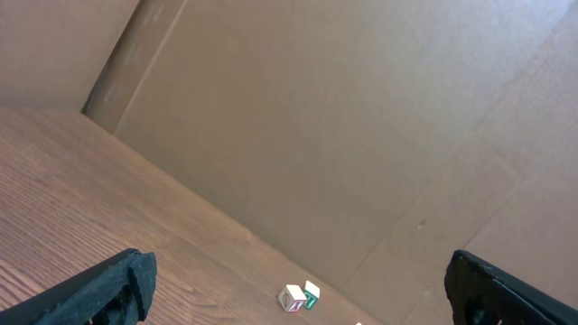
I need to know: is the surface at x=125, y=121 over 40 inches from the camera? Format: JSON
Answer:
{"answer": false}
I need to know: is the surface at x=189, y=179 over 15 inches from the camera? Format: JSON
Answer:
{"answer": true}
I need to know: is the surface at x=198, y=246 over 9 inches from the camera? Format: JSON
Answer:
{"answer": true}
